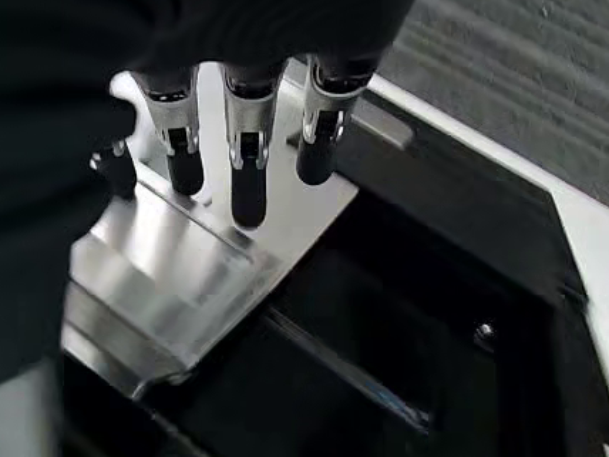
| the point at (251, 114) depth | 5.8 inches. |
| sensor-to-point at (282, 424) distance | 6.9 inches. |
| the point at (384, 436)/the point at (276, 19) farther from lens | The point at (384, 436). |
